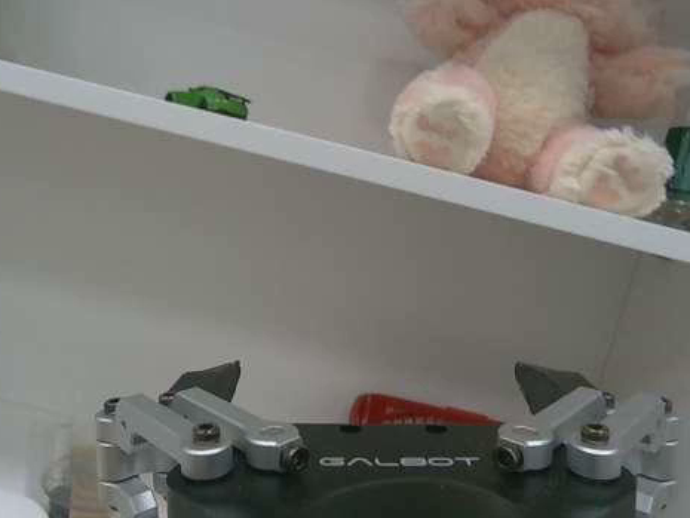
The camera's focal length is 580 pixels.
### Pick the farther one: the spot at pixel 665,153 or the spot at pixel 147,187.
The spot at pixel 147,187

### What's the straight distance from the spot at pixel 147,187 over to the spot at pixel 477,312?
37.1 cm

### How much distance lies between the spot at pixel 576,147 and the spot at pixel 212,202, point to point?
36.8 cm

